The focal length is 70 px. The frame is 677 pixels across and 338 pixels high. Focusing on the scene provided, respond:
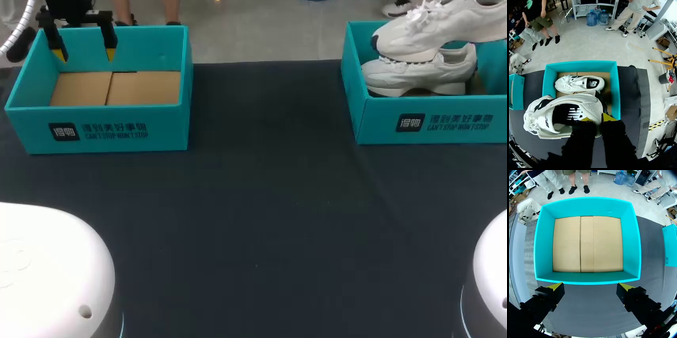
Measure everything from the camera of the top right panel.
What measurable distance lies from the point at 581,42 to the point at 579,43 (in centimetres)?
5.6

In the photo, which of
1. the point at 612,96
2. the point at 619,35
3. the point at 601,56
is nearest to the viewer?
the point at 612,96

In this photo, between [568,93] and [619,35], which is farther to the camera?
[619,35]

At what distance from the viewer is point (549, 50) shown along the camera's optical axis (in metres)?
1.433

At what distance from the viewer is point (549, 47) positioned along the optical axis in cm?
144.8

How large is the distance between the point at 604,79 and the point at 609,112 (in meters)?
0.200

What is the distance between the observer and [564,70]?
42.7 centimetres

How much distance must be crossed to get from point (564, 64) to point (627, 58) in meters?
1.385

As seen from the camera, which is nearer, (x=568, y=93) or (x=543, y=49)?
(x=568, y=93)

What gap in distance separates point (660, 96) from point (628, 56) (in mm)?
1204

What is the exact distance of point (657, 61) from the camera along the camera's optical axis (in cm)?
117.0

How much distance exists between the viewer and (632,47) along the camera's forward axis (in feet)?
4.673

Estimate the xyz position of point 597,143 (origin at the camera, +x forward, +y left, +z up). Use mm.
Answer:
(379, -22, -397)

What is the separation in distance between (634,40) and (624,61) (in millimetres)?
832

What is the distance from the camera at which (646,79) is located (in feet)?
1.507

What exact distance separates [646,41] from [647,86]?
203.3 centimetres

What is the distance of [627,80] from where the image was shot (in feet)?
1.492

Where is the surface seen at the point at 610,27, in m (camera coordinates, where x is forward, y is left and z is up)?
(1.460, -0.397, 1.433)

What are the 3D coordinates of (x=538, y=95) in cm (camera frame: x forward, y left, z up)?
(44.7, 41.3, -8.4)

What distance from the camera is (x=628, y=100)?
429 mm

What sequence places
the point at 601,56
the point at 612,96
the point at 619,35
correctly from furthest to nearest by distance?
1. the point at 619,35
2. the point at 601,56
3. the point at 612,96

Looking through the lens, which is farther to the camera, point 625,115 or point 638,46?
point 638,46

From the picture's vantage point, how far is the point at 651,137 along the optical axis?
96.1cm
